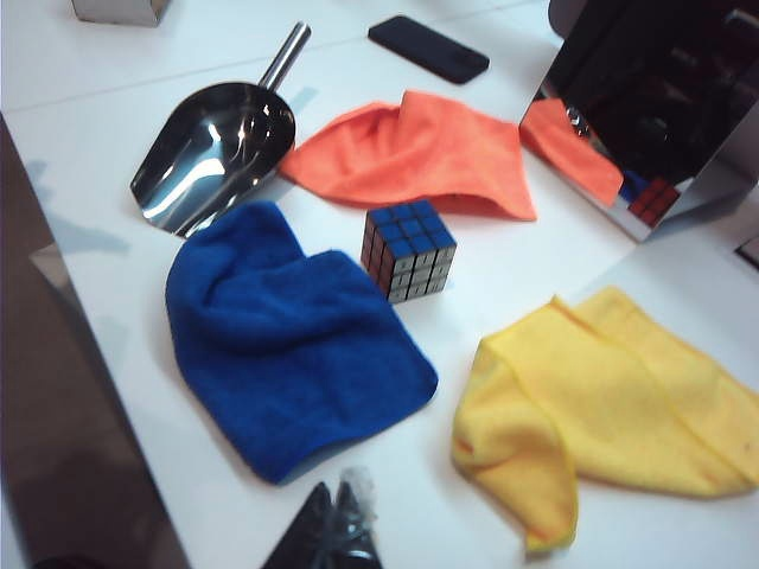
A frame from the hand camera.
Let's figure out how wide the rag seen at (291, 337) is.
(A) 43.9 centimeters (B) 15.1 centimeters (C) 25.8 centimeters
(B) 15.1 centimeters
Can you see whether the rag seen at (291, 337) or the tabletop seen at (497, 277) is farther from the camera?
(A) the tabletop (B) the rag
(A) the tabletop
